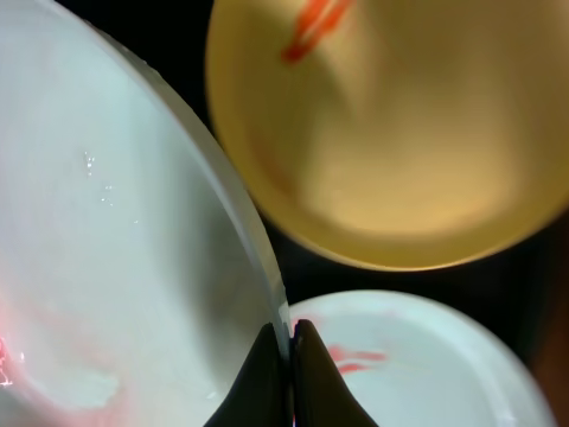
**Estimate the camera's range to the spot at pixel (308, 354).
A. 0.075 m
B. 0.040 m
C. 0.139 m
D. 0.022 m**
A.

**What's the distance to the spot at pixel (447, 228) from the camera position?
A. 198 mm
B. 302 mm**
A.

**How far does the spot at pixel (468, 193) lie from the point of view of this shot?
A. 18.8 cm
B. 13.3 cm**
A.

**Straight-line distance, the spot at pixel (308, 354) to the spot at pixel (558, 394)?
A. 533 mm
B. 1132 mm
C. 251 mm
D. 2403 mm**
C.

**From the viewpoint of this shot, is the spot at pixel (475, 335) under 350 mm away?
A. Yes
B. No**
A.

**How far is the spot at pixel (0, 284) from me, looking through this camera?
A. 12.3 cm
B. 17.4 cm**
A.

